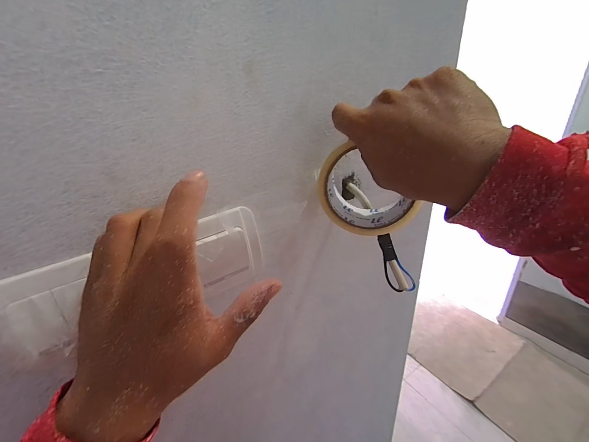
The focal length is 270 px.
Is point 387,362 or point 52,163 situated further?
point 387,362

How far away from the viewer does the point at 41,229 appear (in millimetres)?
177

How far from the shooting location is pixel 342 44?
25.0 centimetres

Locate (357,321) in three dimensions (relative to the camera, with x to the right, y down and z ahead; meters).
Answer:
(0.102, 0.163, 0.435)

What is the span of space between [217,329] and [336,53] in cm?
25.6

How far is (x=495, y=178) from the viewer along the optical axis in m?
0.148

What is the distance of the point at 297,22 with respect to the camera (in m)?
0.221

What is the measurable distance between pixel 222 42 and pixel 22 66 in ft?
0.384

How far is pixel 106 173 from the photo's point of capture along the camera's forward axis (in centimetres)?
18.7

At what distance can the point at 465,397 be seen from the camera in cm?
157.9

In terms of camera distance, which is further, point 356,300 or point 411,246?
point 411,246

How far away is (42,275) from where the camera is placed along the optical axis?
0.184 meters

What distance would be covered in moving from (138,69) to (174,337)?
170 mm

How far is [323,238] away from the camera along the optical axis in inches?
12.52

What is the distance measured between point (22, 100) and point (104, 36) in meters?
0.059

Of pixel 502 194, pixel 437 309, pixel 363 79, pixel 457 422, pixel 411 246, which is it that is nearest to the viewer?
pixel 502 194

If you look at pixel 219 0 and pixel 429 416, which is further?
pixel 429 416

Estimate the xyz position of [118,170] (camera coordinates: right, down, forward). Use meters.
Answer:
(-0.125, -0.036, 0.191)

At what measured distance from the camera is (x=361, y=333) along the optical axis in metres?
0.463

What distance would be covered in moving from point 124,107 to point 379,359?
0.563 metres

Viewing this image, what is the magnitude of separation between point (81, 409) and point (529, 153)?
0.938ft

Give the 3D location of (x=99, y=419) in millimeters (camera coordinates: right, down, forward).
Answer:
(-110, 112, 152)

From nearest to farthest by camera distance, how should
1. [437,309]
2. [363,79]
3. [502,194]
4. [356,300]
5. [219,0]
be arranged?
1. [502,194]
2. [219,0]
3. [363,79]
4. [356,300]
5. [437,309]
